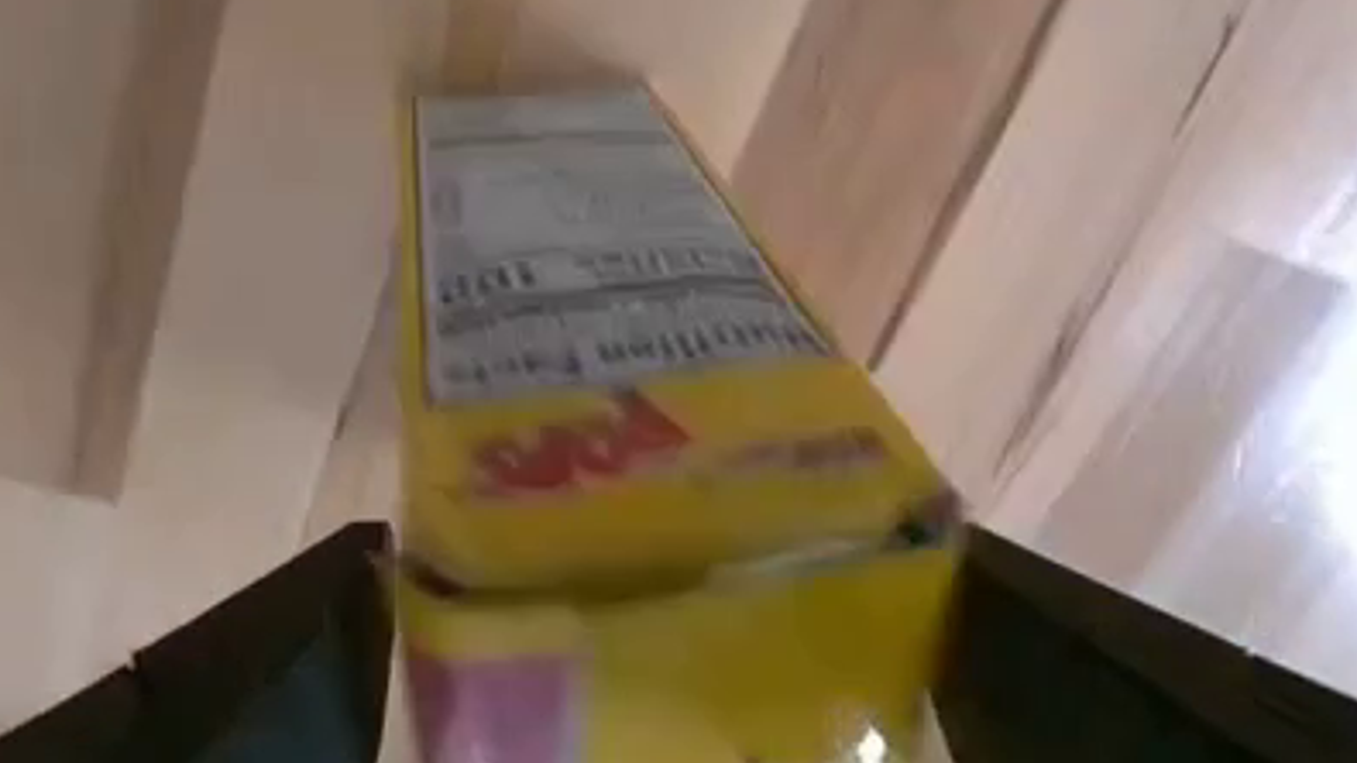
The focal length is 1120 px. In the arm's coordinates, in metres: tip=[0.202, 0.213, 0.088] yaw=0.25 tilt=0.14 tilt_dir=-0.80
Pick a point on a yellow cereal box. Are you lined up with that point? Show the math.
Yellow cereal box: pixel (671, 572)
Spot straight below the gripper: (672, 557)
Error right in the image ≈ -0.005 m
Error up in the image ≈ 0.019 m
Image right, in the arm's axes = (cos(yaw), sin(yaw)) = (cos(0.25), sin(0.25)) = (0.969, 0.247)
Image up, in the arm's axes = (-sin(yaw), cos(yaw)) = (-0.247, 0.969)
Move = error right × image right + error up × image up = -0.005 × (0.969, 0.247) + 0.019 × (-0.247, 0.969) = (-0.010, 0.017) m
New position = tip + move = (0.202, 0.213) + (-0.010, 0.017) = (0.192, 0.230) m
Distance to move = √((-0.010)² + 0.017²) = 0.01972 m
Lined up (within 0.02 m)? 0.01972 < 0.02, so yes
